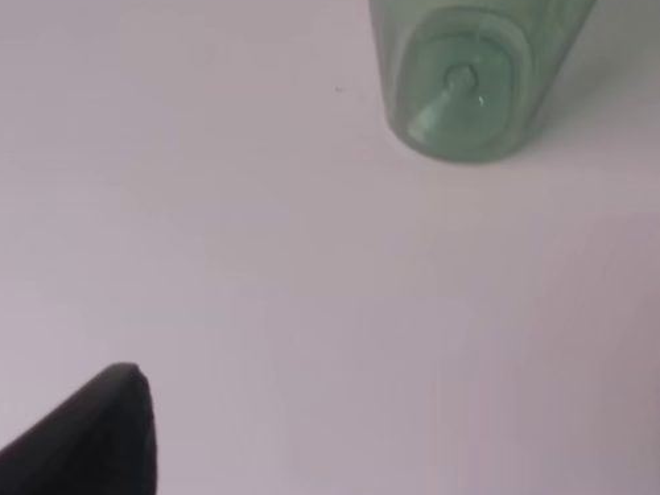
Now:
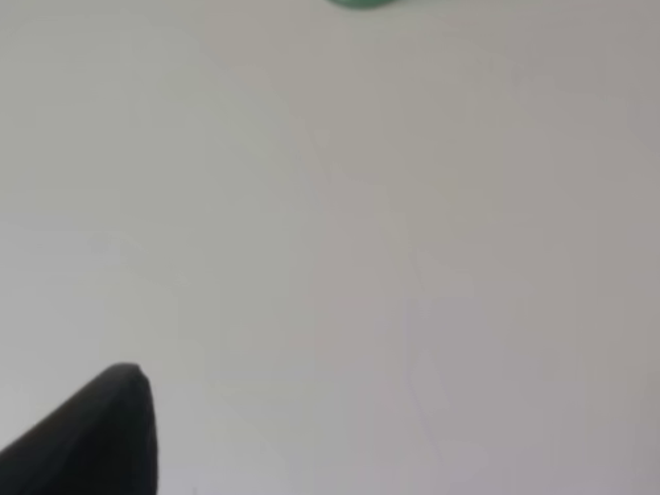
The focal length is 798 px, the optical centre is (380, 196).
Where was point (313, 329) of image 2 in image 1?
out of view
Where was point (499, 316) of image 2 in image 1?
out of view
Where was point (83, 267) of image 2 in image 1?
out of view
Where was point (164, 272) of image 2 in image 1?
out of view
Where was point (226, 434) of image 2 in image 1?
out of view
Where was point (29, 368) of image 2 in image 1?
out of view
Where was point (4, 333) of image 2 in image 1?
out of view
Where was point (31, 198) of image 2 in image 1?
out of view
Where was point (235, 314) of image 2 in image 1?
out of view
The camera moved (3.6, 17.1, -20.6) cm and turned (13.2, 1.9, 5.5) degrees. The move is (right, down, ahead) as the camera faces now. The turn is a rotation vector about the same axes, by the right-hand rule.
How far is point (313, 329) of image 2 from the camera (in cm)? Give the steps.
Same point in image 1: out of view, so can't triangulate
Depth by eye: about 36.6 cm
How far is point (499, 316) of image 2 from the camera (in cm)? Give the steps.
Same point in image 1: out of view, so can't triangulate
Depth by eye: about 36.3 cm
